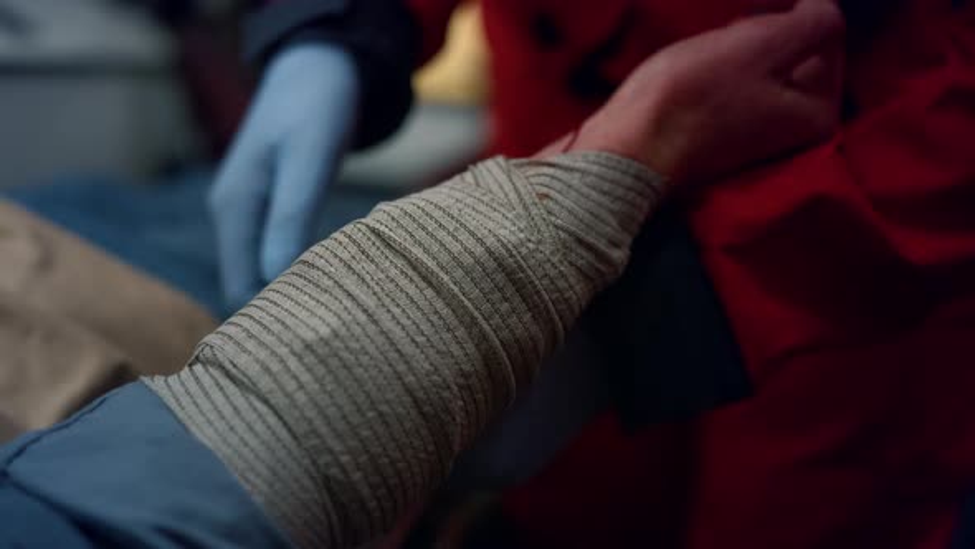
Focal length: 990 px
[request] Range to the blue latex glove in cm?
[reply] Roughly 61 centimeters.
